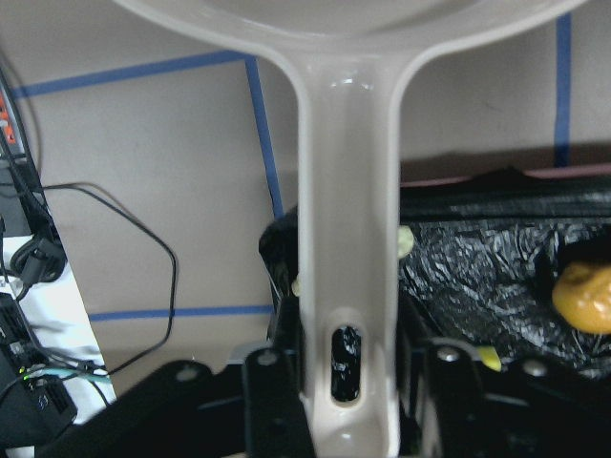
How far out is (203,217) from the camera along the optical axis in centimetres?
46.0

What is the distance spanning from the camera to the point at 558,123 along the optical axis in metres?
0.37

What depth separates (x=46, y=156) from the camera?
1.513 ft

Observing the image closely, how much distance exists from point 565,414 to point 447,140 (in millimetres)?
323

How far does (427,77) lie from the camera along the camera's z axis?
37.1 centimetres

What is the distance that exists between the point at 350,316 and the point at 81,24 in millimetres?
391

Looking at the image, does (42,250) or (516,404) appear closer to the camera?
(516,404)

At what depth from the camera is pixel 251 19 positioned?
6.53 inches

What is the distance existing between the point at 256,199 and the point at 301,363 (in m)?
0.32

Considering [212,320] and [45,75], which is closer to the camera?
[45,75]

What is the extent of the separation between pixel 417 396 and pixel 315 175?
0.245ft

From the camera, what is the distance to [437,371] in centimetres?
10.4

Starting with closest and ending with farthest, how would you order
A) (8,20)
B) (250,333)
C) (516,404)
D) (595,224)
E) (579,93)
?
(516,404)
(595,224)
(579,93)
(8,20)
(250,333)

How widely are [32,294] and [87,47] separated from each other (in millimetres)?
351

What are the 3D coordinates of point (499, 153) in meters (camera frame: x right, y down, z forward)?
(0.162, -0.064, 0.387)

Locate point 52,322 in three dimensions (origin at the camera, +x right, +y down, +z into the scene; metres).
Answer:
(-0.354, 0.131, 0.606)

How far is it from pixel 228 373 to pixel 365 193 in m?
0.07

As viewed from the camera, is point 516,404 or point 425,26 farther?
point 425,26

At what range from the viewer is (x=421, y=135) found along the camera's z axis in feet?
1.28

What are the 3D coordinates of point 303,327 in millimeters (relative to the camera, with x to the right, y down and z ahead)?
(-3, 33, 146)

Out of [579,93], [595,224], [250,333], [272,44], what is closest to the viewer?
[272,44]

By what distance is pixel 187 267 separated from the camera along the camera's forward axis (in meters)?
0.49

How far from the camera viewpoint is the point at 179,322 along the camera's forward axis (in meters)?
0.52
